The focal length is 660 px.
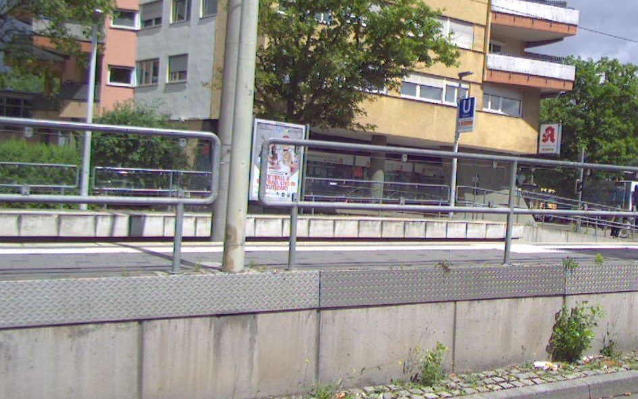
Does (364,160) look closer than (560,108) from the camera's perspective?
Yes

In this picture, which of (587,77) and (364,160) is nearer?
(364,160)

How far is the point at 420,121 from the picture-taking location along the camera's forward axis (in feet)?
102

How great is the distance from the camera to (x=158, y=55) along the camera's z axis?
109ft

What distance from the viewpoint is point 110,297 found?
415 cm

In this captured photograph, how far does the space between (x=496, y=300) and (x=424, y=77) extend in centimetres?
2682

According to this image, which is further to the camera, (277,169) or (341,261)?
(277,169)

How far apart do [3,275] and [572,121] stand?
39.1 m

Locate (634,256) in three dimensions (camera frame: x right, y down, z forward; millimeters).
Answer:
(3155, 545, 6322)

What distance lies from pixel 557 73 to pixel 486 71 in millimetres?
3871

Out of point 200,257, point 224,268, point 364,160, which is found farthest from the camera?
point 364,160

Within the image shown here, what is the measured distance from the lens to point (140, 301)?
13.8ft

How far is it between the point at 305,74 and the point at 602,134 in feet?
78.6

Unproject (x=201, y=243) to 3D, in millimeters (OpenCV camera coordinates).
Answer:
(-1056, 385, 6196)

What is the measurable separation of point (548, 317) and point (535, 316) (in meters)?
0.15

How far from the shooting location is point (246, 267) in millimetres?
4629

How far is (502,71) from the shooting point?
106ft

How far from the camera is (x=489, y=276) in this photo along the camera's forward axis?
5.38 m

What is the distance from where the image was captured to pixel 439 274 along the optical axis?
17.0 feet

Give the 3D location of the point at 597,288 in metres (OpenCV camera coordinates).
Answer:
(2.60, 0.80, 5.93)

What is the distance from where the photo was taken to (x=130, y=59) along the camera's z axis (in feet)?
115

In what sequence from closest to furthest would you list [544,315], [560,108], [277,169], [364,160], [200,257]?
[200,257] < [544,315] < [277,169] < [364,160] < [560,108]

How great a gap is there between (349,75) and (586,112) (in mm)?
20821
